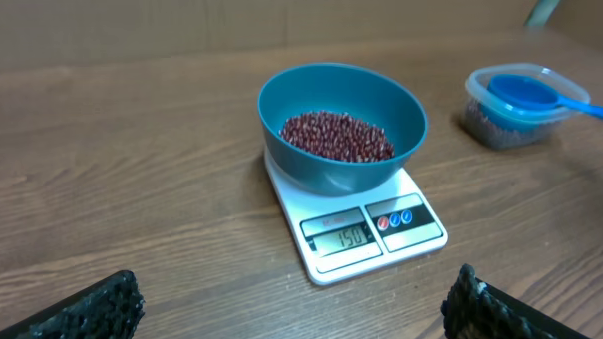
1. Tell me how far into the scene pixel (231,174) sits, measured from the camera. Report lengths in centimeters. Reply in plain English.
The estimated depth of pixel (231,174) from the camera is 38.3 cm.
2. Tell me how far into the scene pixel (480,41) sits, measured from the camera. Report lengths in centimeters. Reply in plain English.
The estimated depth of pixel (480,41) from the camera is 75.3 cm.
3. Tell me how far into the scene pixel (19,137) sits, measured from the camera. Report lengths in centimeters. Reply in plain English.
The estimated depth of pixel (19,137) from the camera is 39.2 cm.
